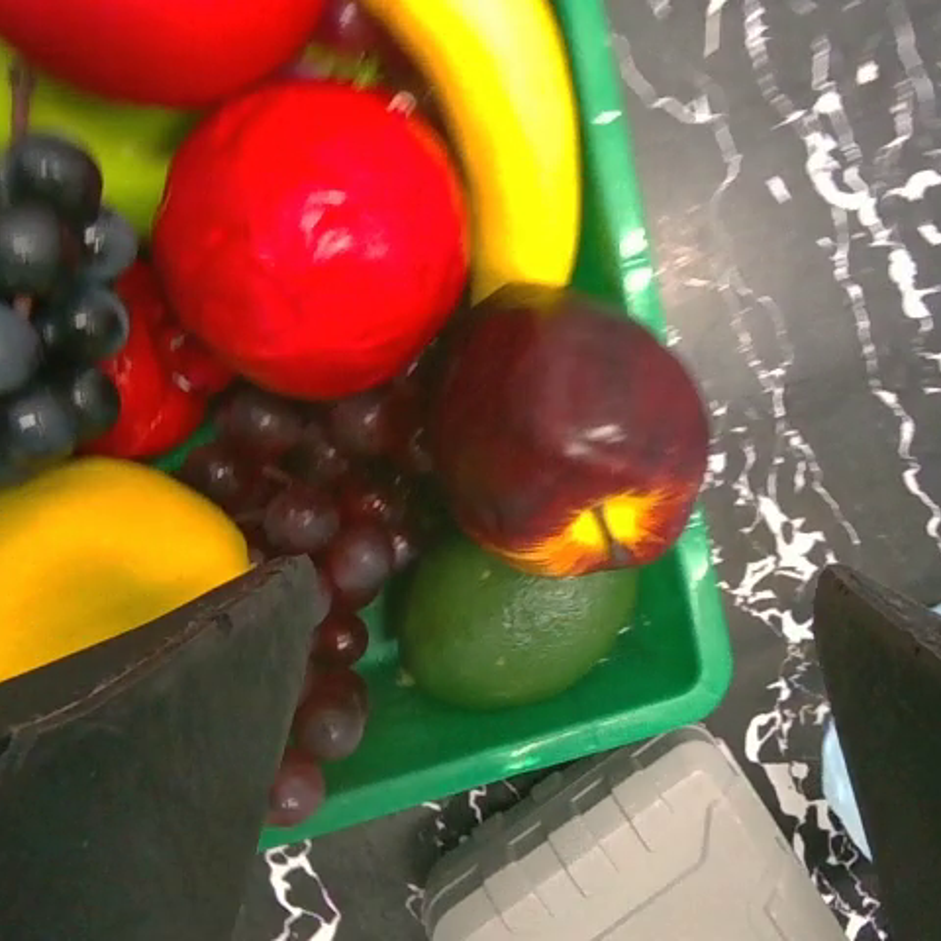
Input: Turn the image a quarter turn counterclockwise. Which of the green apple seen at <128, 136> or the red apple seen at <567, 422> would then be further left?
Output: The green apple
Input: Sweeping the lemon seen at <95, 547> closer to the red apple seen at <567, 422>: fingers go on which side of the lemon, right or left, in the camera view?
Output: Left
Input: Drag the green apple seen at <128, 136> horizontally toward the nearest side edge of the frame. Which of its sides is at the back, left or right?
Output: Right
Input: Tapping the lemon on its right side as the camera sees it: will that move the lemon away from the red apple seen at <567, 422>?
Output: Yes
